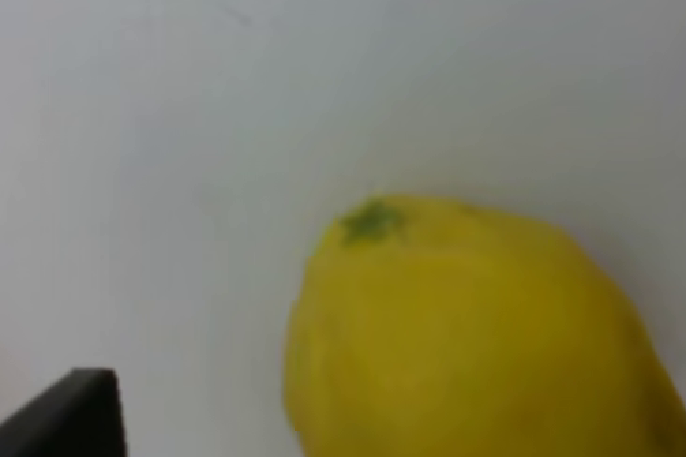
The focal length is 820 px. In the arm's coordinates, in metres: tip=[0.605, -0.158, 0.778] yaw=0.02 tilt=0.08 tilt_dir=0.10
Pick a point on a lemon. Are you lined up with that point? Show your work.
Lemon: at (473, 375)
Where the gripper would land: (409, 399)
Error right in the picture ≈ 0.009 m
Error up in the picture ≈ 0.003 m
Picture right, in the arm's axes = (cos(yaw), sin(yaw)) = (cos(0.02), sin(0.02)) = (1.000, 0.020)
Picture up, in the arm's axes = (-sin(yaw), cos(yaw)) = (-0.020, 1.000)
Move = error right × picture right + error up × picture up = 0.009 × (1.000, 0.020) + 0.003 × (-0.020, 1.000) = (0.009, 0.003) m
New position = tip + move = (0.605, -0.158) + (0.009, 0.003) = (0.614, -0.155) m
Length of the move = √(0.009² + 0.003²) = 0.009 m
Lined up (within 0.02 m)? 0.009 < 0.02, so yes
